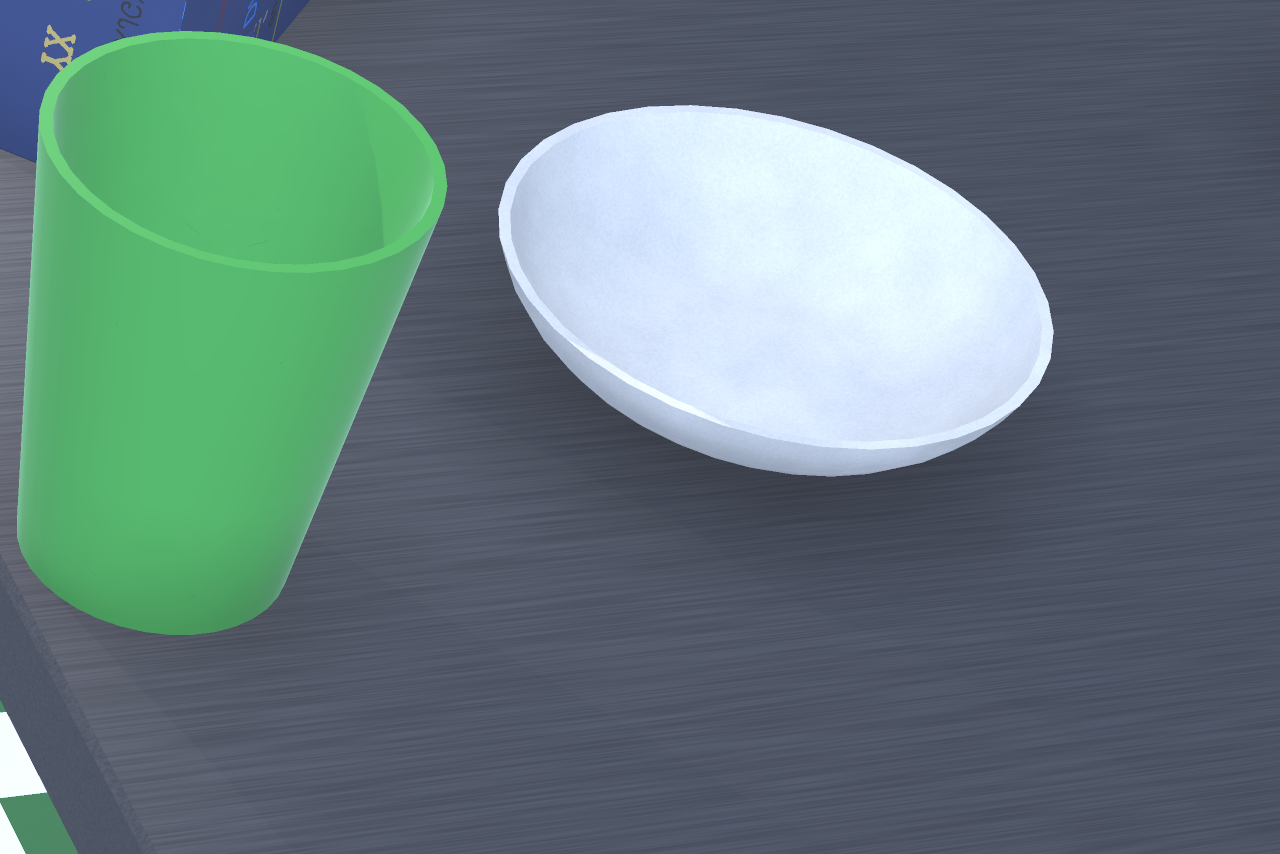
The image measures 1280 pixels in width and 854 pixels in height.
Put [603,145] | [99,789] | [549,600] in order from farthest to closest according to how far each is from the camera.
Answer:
[603,145]
[549,600]
[99,789]

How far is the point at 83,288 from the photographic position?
1145mm

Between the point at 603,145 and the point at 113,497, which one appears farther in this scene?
the point at 603,145

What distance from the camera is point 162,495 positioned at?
117.1 centimetres

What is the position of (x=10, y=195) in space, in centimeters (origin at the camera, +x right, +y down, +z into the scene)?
(-15.9, -5.8, 132.5)

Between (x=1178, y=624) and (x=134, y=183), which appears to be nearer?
(x=134, y=183)

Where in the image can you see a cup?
(192,348)

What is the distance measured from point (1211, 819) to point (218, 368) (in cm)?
26.7

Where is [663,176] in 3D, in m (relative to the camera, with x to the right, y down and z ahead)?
(0.006, -0.065, 1.367)

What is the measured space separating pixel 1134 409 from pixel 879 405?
0.075 meters

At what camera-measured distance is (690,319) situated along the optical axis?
134.5cm

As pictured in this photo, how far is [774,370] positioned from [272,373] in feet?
0.721

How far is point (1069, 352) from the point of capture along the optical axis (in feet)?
4.532

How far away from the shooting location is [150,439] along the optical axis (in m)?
1.161

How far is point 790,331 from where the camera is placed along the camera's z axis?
135.1 cm

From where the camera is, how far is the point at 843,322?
136.0 centimetres

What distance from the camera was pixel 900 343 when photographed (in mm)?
1354

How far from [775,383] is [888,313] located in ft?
0.152
